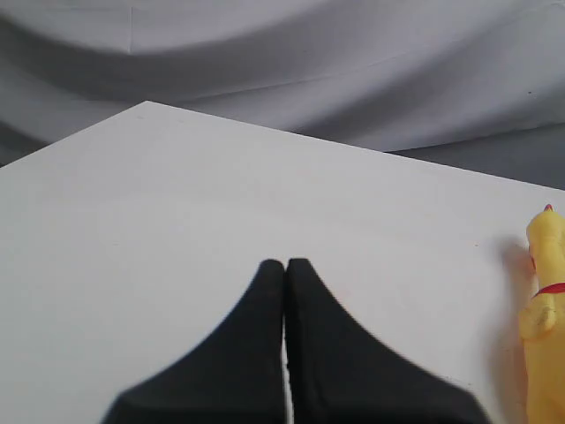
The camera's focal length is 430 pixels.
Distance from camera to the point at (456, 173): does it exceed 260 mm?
Yes
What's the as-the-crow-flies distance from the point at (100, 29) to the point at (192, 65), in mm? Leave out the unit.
232
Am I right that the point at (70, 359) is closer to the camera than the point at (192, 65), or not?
Yes
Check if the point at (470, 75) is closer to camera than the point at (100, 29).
Yes
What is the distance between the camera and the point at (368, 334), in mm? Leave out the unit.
77
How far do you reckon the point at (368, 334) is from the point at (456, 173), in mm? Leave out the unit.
627
